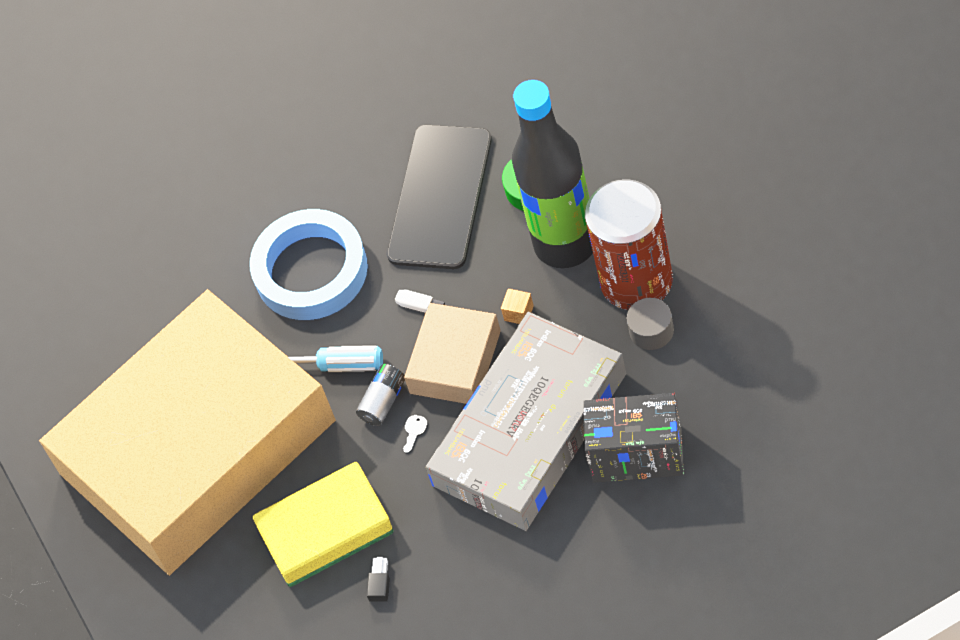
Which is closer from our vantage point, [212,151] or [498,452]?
[498,452]

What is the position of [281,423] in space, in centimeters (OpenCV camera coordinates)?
(-17.3, 9.0, 234.3)

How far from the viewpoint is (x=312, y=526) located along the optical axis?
232.7 cm

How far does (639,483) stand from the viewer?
233.0cm

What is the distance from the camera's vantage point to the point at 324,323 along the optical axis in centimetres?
246.5

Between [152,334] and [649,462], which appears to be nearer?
[649,462]

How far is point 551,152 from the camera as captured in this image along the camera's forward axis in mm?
2319

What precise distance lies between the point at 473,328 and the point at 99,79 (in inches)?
20.05

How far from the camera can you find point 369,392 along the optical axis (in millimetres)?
2391

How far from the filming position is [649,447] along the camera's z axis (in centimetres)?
228.3

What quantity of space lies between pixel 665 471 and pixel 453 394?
20.6cm

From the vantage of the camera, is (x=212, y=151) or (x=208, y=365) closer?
(x=208, y=365)

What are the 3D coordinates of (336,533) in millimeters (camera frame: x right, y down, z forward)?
(-124, 184, 2319)

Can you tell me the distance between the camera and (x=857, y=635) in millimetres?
2227

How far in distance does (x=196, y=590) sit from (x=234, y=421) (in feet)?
0.495

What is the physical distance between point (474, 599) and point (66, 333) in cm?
48.8

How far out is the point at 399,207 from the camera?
8.228ft
